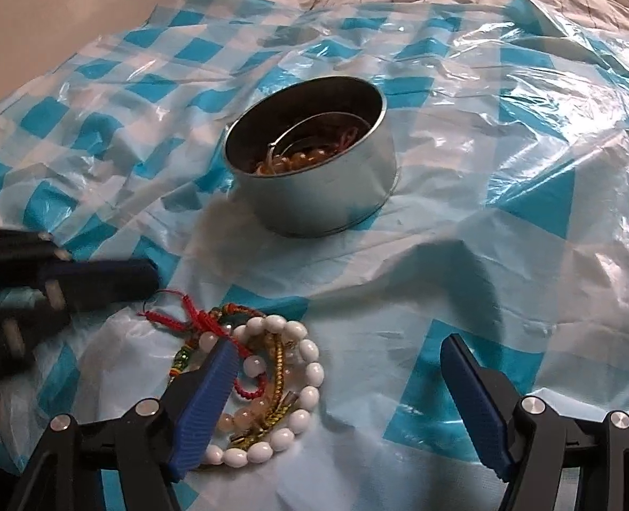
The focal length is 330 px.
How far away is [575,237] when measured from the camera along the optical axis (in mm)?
117

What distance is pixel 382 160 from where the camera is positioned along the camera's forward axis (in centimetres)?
16.6

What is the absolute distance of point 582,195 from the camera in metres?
0.12

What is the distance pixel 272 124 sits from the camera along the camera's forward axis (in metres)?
0.21

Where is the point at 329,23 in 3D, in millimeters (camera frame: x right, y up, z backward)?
(16, 337, -390)

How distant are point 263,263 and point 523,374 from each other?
0.14m

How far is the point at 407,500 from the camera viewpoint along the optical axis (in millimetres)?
84

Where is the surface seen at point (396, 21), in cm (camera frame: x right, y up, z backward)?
(10.9, 32.8, -36.4)

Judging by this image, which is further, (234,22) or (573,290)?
(234,22)

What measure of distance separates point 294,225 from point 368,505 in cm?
14.0

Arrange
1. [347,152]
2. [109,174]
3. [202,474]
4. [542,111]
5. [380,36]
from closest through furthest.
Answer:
[202,474] < [347,152] < [542,111] < [109,174] < [380,36]

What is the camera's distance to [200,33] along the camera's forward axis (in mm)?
411

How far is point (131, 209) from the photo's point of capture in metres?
0.24

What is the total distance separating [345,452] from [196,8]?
66.7 centimetres

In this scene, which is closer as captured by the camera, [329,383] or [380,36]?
[329,383]

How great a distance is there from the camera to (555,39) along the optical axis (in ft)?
0.78

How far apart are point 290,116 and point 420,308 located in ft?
0.51

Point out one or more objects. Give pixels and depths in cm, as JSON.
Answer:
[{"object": "round metal tin", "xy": [316, 167], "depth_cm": 14.6}, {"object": "blue-and-white checked plastic sheet", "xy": [551, 178], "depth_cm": 12.6}]
